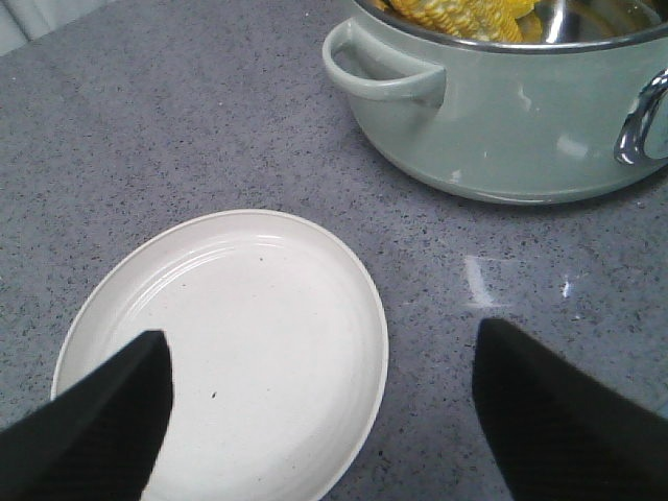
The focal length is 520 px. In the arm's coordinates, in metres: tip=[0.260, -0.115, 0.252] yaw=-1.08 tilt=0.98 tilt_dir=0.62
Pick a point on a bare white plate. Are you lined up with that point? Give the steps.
Bare white plate: at (262, 271)
Going straight down, the gripper lands at: (377, 479)
Gap right in the image ≈ -0.069 m
Gap up in the image ≈ 0.125 m
Image right, in the arm's axes = (cos(yaw), sin(yaw)) = (cos(-1.08), sin(-1.08)) = (0.471, -0.882)
Image up, in the arm's axes = (-sin(yaw), cos(yaw)) = (0.882, 0.471)
Move = gap right × image right + gap up × image up = -0.069 × (0.471, -0.882) + 0.125 × (0.882, 0.471) = (0.078, 0.120) m
Target = tip + move = (0.260, -0.115) + (0.078, 0.120) = (0.338, 0.005) m
Length of the move = √(0.078² + 0.120²) = 0.143 m
Lined up (within 0.02 m)? 0.143 ≥ 0.02, so no
